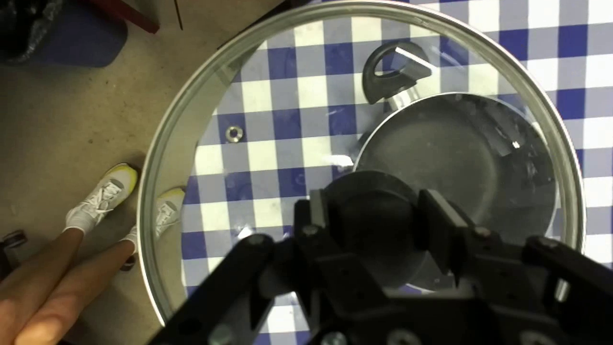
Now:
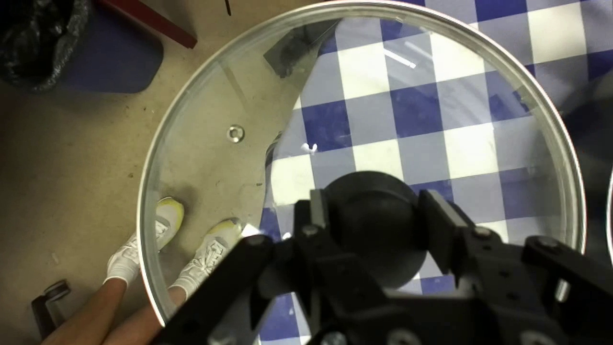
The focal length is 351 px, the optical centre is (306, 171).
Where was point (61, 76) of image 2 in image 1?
[35, 52]
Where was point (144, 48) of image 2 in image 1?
[109, 30]
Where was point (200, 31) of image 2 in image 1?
[162, 19]
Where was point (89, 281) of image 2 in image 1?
[45, 231]
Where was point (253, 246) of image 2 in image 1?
on the gripper
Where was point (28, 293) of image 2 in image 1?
out of view
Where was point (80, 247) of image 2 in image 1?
[38, 202]
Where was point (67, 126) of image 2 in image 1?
[30, 90]
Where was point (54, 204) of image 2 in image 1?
[14, 161]
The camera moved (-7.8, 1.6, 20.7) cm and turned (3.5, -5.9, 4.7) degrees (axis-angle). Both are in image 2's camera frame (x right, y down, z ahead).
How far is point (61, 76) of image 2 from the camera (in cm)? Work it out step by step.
In image 1: (35, 52)
Lens distortion: small
Without the rotation = (35, 52) rotated by (-3.5, 5.9, -4.7) degrees = (85, 102)
Disparity in y = 102 - 76 = 26 px
Pixels from centre = 102 - 171 = -69 px
Depth = (focal length * move down - pixels from centre * move ahead) / disparity = (351 * 1.6 - (-69) * 20.7) / 26 = (561.6 - (-1428.3)) / 26 = 1989.9 / 26 = 76.5 cm
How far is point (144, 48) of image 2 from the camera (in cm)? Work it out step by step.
In image 1: (109, 30)
Lens distortion: small
Without the rotation = (109, 30) rotated by (-3.5, 5.9, -4.7) degrees = (148, 75)
Disparity in y = 75 - 48 = 27 px
Pixels from centre = 75 - 171 = -96 px
Depth = (focal length * move down - pixels from centre * move ahead) / disparity = (351 * 1.6 - (-96) * 20.7) / 27 = (561.6 - (-1987.2)) / 27 = 2548.8 / 27 = 94.4 cm
